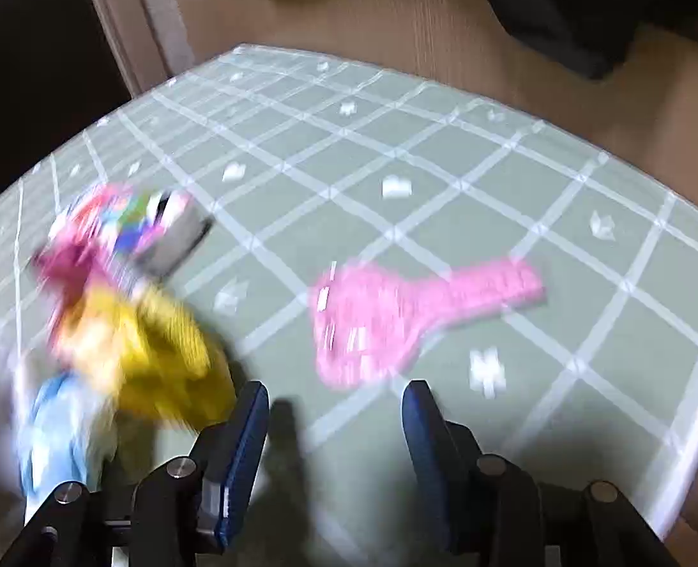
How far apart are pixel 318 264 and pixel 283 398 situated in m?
0.063

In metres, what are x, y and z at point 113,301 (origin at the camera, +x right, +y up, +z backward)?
(-0.085, -0.006, -0.124)

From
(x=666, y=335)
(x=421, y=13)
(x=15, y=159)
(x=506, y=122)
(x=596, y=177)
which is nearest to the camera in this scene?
(x=666, y=335)

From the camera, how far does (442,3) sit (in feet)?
0.747

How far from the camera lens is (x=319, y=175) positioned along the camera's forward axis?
21.7 centimetres

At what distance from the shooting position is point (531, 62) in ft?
0.682

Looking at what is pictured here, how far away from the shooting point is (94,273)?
0.461 feet

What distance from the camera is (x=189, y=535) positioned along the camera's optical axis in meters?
0.059

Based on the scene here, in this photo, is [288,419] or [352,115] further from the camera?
[352,115]

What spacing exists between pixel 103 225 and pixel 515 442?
212 millimetres

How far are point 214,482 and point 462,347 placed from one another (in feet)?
0.320

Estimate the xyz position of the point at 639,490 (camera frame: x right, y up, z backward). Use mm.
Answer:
(96, -67, -89)

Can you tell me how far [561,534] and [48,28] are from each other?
2.283m

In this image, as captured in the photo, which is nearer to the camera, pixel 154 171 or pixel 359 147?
pixel 359 147

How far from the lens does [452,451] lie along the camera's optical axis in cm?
8.2

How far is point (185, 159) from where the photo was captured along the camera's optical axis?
263 millimetres

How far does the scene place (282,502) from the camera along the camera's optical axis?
4.32 inches
